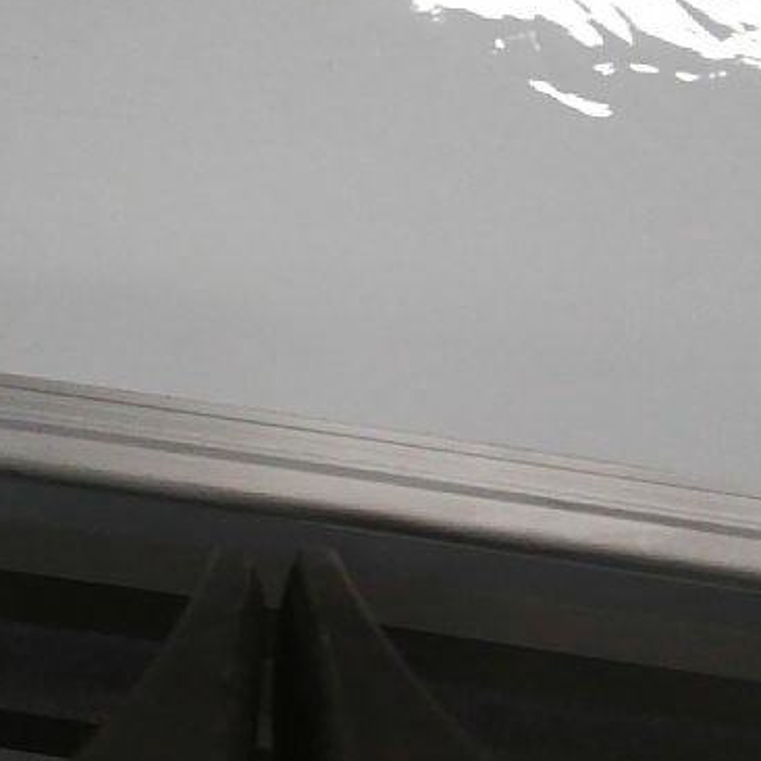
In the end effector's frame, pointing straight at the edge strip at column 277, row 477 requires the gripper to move down.
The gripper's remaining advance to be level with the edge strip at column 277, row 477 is 9.3 centimeters.
